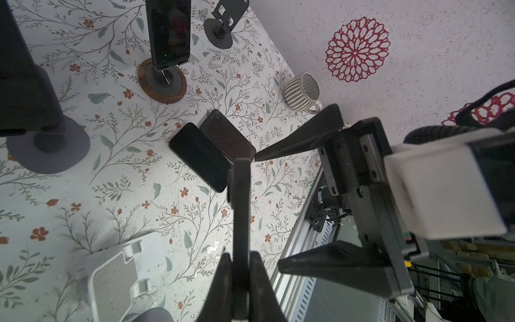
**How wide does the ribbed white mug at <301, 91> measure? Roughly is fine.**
~4 inches

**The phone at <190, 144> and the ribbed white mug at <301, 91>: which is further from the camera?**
The ribbed white mug

